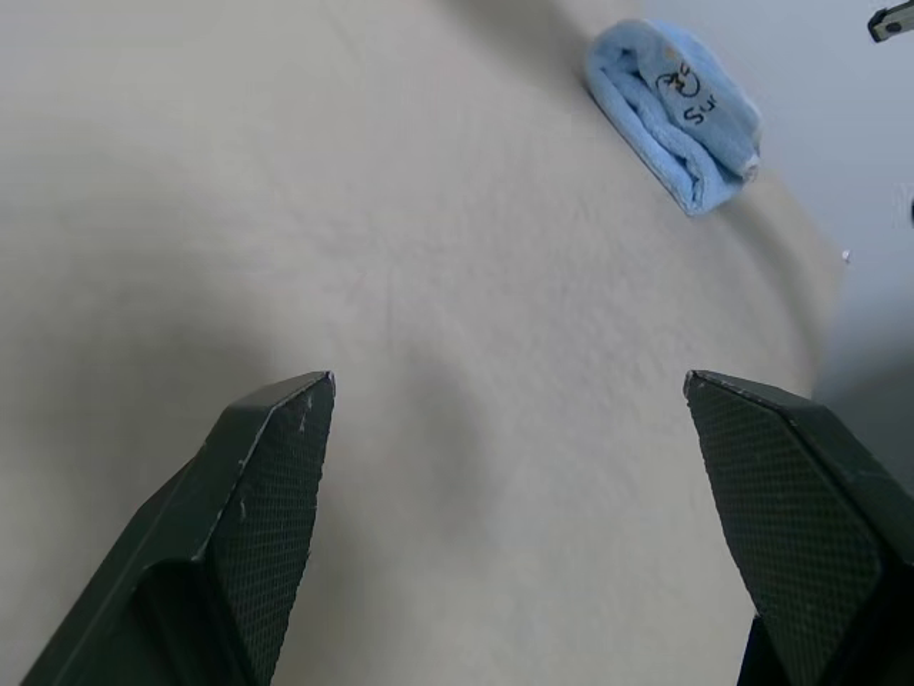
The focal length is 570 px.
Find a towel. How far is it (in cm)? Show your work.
Position in the image: (664, 92)
Endpoints: (612, 27), (741, 186)
Size in pixels = √((741 - 612)² + (186 - 27)²) = 205 px
Actual size ≈ 14.1 cm
Depth = focal length · actual size / size in pixels = 570 · 14.1 / 205 = 39.2 cm
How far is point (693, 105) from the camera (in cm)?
37.4
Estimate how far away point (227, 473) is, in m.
0.065
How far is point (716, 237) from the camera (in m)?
0.388
